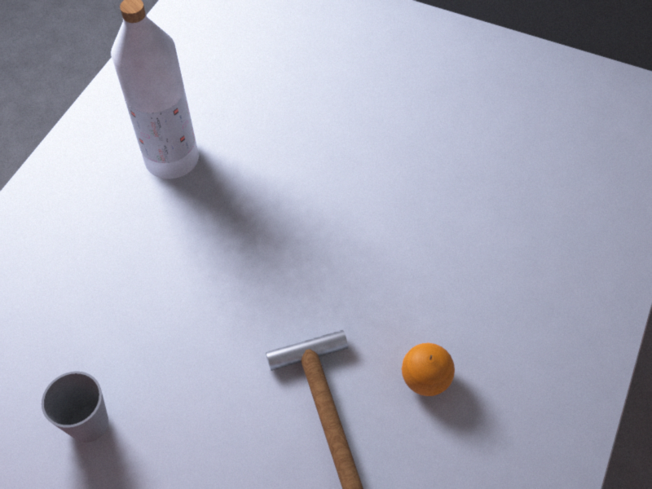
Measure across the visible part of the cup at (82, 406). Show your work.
True size ~ 9.2 cm
Endpoints: (48, 384), (107, 423)
Apparent size = sqrt((107 - 48)**2 + (423 - 384)**2) = 71 px
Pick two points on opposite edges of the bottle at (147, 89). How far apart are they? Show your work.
True size ~ 8.4 cm
Endpoints: (124, 97), (182, 79)
Apparent size = sqrt((182 - 124)**2 + (97 - 79)**2) = 61 px
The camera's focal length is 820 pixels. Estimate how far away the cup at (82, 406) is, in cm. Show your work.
Depth = focal length * true size / apparent size = 820 * 9.2 / 71 = 106.3 cm
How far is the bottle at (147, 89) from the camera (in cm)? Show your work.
Depth = focal length * true size / apparent size = 820 * 8.4 / 61 = 112.9 cm
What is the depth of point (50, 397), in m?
1.022
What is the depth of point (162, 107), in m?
1.161
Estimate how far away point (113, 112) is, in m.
1.372
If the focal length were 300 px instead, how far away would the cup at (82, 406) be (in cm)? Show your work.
Depth = focal length * true size / apparent size = 300 * 9.2 / 71 = 38.9 cm
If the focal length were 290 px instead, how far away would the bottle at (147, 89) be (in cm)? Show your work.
Depth = focal length * true size / apparent size = 290 * 8.4 / 61 = 39.9 cm
